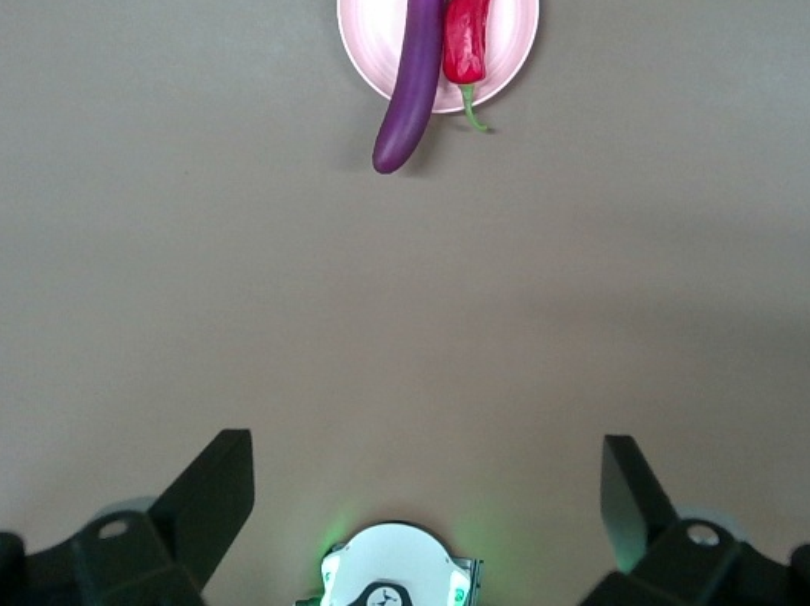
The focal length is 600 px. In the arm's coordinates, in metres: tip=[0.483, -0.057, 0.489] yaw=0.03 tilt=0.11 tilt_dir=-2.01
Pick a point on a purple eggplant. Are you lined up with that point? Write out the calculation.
Purple eggplant: pixel (411, 104)
Where the gripper would land: (477, 220)
Gap right in the picture ≈ -0.058 m
Gap up in the picture ≈ 0.121 m
Picture right, in the arm's axes = (cos(yaw), sin(yaw)) = (cos(0.03), sin(0.03)) = (1.000, 0.030)
Picture up, in the arm's axes = (-sin(yaw), cos(yaw)) = (-0.030, 1.000)
Move = gap right × picture right + gap up × picture up = -0.058 × (1.000, 0.030) + 0.121 × (-0.030, 1.000) = (-0.062, 0.119) m
Goal = tip + move = (0.483, -0.057) + (-0.062, 0.119) = (0.421, 0.062) m
Distance to move = √((-0.062)² + 0.119²) = 0.134 m
Lined up (within 0.02 m)? 0.134 ≥ 0.02, so no
